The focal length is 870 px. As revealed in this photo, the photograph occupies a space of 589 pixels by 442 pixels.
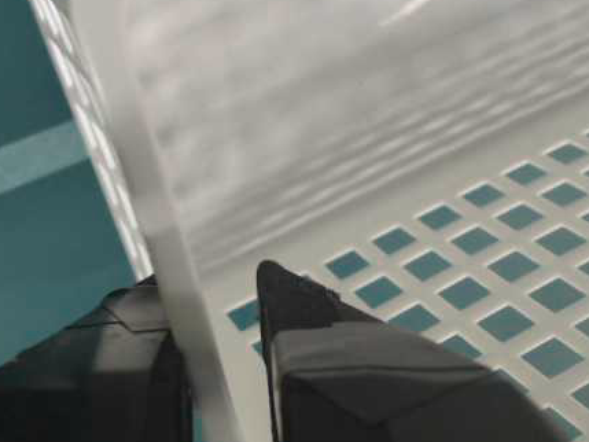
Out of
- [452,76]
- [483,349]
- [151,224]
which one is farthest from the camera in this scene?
[452,76]

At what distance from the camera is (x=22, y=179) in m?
0.221

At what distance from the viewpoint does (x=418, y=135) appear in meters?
0.256

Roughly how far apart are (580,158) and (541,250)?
4.0cm

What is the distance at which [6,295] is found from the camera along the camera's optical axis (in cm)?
23.1

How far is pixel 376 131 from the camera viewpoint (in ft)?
0.815

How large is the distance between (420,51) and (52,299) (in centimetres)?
12.3

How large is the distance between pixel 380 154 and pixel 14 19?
0.106m

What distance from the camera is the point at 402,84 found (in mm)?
246

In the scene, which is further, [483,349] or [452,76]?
[452,76]

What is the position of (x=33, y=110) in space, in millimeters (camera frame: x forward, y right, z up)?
(216, -65, 28)

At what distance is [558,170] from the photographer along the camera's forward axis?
257 millimetres

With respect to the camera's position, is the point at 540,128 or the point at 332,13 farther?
the point at 540,128

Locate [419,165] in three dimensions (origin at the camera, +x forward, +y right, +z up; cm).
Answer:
(25.8, 3.6, 1.6)

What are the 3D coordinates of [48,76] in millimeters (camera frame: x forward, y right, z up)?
(214, -61, 36)

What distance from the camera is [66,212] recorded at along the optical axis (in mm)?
231

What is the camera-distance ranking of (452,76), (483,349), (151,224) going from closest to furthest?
(151,224)
(483,349)
(452,76)

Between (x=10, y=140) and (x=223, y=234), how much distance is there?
0.060m

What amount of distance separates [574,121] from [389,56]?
6.8cm

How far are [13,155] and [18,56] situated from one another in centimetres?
2.5

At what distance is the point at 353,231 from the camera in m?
0.241

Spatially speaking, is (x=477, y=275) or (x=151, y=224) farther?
(x=477, y=275)

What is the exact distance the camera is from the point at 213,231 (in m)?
0.232
